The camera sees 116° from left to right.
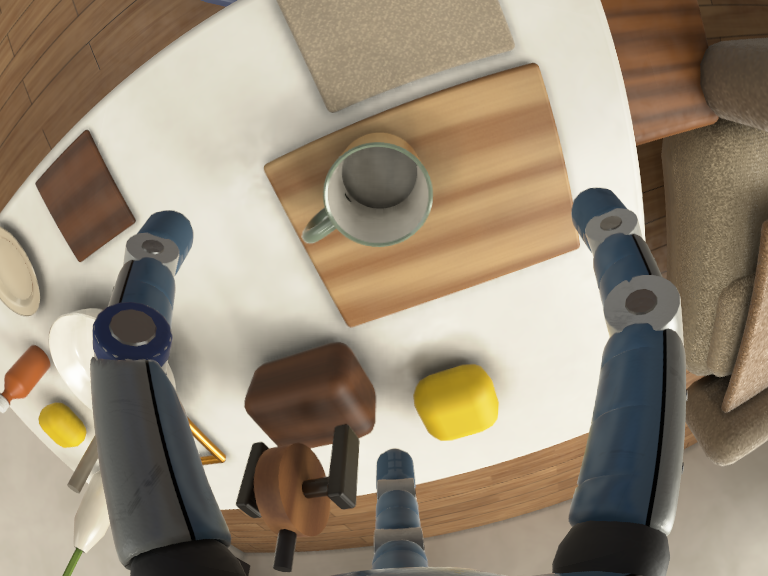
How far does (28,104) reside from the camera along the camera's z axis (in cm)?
84.7

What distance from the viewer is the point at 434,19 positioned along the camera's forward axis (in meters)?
0.249

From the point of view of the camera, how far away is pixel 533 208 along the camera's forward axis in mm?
331

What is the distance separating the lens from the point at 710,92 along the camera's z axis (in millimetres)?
443

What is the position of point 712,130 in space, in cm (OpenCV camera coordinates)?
(68.2, -32.7, 53.1)

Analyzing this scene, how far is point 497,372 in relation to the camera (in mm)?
447

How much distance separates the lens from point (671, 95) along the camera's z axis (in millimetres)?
481

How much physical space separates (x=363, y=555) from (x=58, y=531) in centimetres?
204.9

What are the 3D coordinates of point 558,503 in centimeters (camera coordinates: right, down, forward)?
(116.9, 144.4, 207.7)

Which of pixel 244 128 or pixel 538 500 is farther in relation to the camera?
pixel 538 500

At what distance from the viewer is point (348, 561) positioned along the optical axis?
2.275 m

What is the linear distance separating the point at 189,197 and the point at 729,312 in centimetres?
110.6

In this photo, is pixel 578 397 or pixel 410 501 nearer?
pixel 410 501

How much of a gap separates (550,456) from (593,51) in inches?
78.78

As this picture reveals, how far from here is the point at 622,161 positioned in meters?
0.313

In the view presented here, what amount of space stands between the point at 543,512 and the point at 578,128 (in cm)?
257.4

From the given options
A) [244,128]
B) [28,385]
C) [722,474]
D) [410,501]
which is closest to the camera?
[410,501]

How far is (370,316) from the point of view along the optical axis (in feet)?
1.285

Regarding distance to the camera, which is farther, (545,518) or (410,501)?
(545,518)

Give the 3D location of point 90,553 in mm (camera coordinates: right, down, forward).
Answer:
(-1712, 1548, 1350)

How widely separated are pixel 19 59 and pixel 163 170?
1.420 meters

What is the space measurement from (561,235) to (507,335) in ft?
0.437

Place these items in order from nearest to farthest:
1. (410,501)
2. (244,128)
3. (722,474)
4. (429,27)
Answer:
(410,501) < (429,27) < (244,128) < (722,474)
